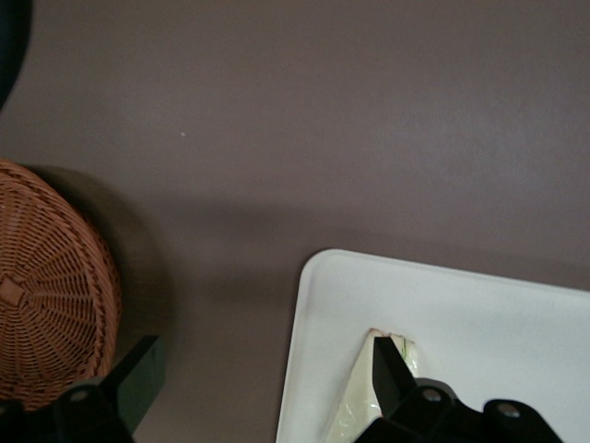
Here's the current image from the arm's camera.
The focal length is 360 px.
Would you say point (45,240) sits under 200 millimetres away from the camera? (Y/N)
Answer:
N
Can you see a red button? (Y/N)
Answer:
N
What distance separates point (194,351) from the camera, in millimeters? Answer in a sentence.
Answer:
Point (194,351) sits about 384 millimetres away.
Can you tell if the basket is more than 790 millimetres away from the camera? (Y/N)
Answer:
N
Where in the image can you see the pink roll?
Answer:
I don't see the pink roll anywhere in the frame.
